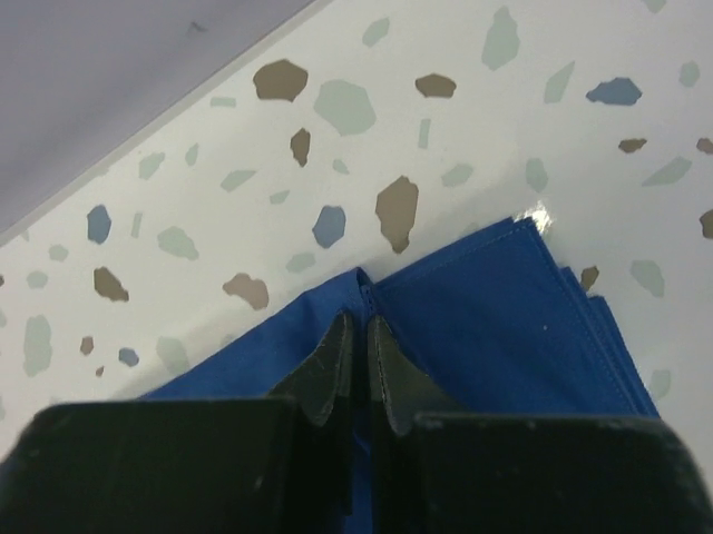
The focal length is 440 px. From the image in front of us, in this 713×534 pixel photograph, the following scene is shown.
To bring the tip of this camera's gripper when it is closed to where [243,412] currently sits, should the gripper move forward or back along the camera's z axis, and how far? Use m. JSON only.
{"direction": "back", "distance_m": 0.116}

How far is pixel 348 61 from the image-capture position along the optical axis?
15.8cm

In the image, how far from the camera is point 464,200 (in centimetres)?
15.2

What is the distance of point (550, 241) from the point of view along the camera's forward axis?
147 mm

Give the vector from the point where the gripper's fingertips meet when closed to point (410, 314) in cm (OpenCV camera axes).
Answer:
(1.7, -0.4, 0.4)

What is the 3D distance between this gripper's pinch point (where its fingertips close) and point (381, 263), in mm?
25

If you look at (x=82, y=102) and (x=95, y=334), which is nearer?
(x=82, y=102)

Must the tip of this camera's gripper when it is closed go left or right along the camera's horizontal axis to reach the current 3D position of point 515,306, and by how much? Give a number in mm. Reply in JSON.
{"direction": "right", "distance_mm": 51}

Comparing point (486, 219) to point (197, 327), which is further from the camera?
point (197, 327)

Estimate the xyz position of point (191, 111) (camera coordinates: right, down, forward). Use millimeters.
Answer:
(-68, -64, 171)

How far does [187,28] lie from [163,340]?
0.386ft

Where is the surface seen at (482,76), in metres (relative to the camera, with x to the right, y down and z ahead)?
(0.040, -0.068, 0.150)

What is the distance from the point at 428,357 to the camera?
0.496 feet

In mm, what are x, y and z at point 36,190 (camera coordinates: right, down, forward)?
(-140, -35, 184)

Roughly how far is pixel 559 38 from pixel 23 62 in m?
0.17

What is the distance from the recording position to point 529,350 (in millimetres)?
145

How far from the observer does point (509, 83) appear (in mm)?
148

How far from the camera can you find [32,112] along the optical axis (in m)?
0.15

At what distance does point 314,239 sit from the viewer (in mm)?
163

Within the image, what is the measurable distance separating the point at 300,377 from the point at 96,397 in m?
0.14

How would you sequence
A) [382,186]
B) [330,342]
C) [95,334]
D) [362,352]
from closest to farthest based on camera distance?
1. [330,342]
2. [362,352]
3. [382,186]
4. [95,334]

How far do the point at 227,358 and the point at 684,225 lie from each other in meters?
0.17

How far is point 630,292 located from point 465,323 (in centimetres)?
5.5

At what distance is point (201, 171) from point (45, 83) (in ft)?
0.18

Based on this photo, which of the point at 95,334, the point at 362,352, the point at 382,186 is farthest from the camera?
the point at 95,334

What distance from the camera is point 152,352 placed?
17.7 centimetres
